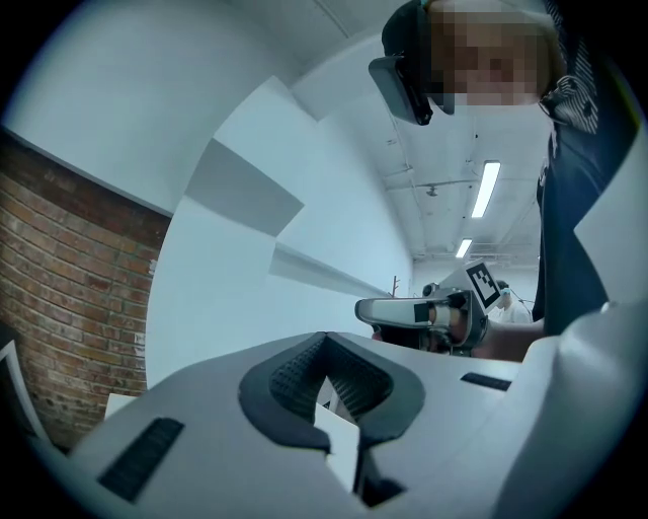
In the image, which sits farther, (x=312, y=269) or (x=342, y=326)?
(x=342, y=326)

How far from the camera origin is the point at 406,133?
143.7 cm

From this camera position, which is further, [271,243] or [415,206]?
[415,206]

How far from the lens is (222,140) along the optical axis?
0.332 metres

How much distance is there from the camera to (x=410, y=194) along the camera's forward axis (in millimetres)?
2341

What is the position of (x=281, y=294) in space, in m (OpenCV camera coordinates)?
(-0.262, 0.228, 0.915)

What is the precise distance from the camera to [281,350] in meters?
0.081

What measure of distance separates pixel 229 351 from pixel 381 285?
1.891m

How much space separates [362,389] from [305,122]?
36.15 inches

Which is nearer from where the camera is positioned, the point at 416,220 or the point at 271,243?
the point at 271,243

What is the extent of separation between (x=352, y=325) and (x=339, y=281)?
23.90 inches

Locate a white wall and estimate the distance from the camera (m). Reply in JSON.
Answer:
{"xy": [253, 202], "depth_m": 0.515}

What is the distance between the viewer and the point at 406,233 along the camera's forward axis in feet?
11.636

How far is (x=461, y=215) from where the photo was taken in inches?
99.19

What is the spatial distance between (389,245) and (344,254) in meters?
1.403

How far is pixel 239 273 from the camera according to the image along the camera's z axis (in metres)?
0.547

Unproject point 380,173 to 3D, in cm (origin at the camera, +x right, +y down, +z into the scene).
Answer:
(86.7, -130.2, 212.3)

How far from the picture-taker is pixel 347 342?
9.1 cm
